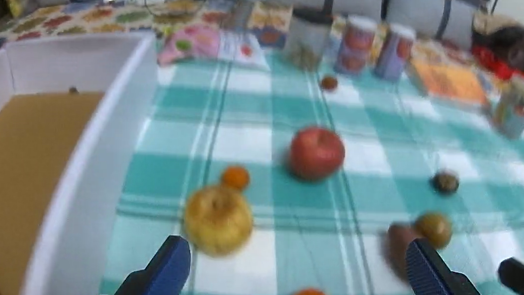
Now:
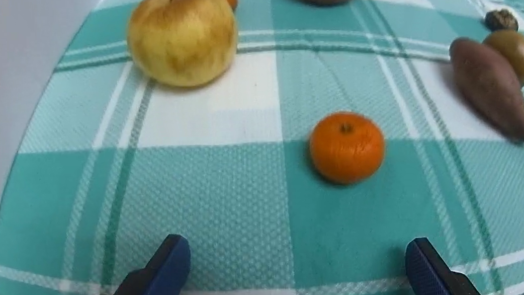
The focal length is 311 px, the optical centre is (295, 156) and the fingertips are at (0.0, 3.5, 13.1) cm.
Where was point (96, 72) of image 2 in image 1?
[152, 225]
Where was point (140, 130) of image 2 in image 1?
[193, 280]
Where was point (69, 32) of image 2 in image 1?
[123, 176]
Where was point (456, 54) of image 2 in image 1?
[392, 234]
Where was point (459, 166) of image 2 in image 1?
out of view
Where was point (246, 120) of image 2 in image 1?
[256, 280]
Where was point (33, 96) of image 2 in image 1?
[106, 234]
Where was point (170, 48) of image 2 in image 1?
[216, 241]
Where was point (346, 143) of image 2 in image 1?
out of view
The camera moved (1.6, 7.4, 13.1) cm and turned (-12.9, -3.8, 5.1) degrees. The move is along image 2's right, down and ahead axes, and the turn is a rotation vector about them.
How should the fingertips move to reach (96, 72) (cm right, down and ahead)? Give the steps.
Match in image 1: (152, 225)
Lens distortion: too large to triangulate
Depth by eye ≈ 18.0 cm
Right of the camera ≈ -14.0 cm
Down from the camera ≈ -5.8 cm
From the fingertips = (right, down, depth) − fingertips = (-14.0, -5.8, 18.0) − (0.0, 3.5, 13.1) = (-14.0, -9.3, 4.9) cm
Between the fingers? no
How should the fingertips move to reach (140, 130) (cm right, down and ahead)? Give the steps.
Match in image 1: (193, 280)
Lens distortion: large, but it has little effect on this depth
Without the rotation = (193, 280) rotated by (12.9, 3.8, -5.1) degrees = (228, 210)
Parallax in x = 228 − 140 = 88 px
Pixels from centre = 228 − 295 = -67 px
Depth = (focal length × move right − pixels from centre × move ahead) ÷ parallax = (311 × 1.6 − (-67) × 13.1) ÷ 88 = (497.6 − (-877.7)) ÷ 88 = 1375.3 ÷ 88 = 15.6 cm
Right of the camera ≈ -8.6 cm
Down from the camera ≈ -1.4 cm
From the fingertips = (right, down, depth) − fingertips = (-8.6, -1.4, 15.6) − (0.0, 3.5, 13.1) = (-8.6, -4.9, 2.5) cm
Between the fingers? no
